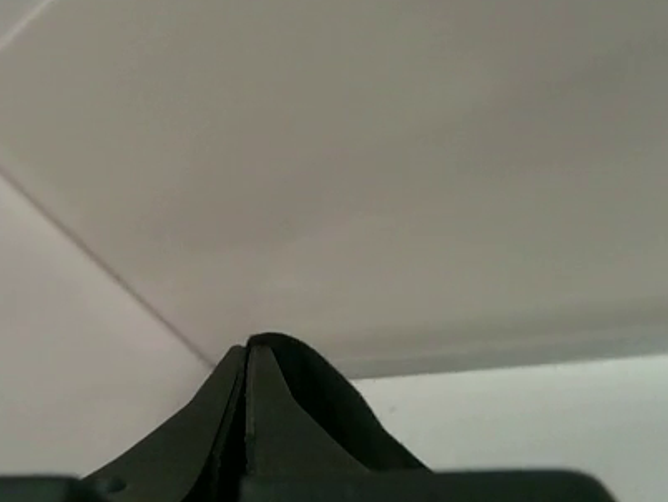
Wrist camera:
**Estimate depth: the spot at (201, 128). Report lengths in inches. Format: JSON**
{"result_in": 24.3}

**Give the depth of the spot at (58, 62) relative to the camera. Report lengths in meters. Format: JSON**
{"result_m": 0.609}

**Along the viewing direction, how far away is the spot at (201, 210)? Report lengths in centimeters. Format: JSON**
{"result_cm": 71.8}

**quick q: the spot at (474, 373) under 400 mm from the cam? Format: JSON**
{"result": false}

